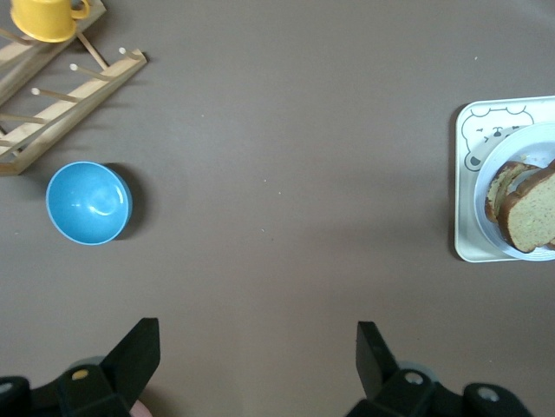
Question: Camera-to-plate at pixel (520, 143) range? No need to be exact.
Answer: 52 centimetres

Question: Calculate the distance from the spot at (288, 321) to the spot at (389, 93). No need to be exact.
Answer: 43 centimetres

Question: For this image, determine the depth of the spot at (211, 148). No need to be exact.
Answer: 57 centimetres

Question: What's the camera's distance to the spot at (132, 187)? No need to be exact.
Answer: 58 centimetres

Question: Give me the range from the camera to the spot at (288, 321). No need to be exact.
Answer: 61 centimetres

